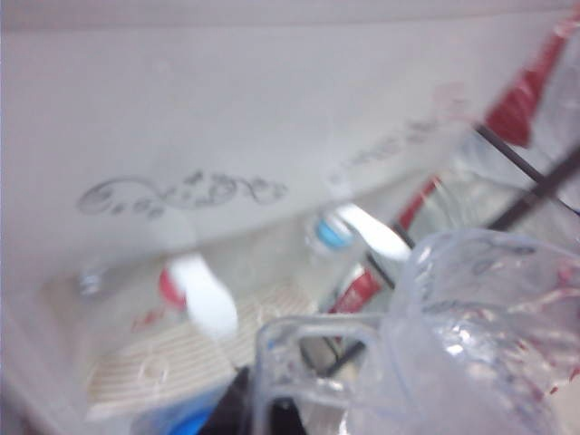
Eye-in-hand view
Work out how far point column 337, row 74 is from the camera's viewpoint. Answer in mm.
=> 157 mm
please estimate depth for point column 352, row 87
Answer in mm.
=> 169 mm
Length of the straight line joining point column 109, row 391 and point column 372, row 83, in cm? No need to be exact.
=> 34 cm
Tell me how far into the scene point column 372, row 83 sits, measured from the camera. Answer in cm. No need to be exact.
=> 17 cm
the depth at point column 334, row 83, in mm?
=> 161 mm
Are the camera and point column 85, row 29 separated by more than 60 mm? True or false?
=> true
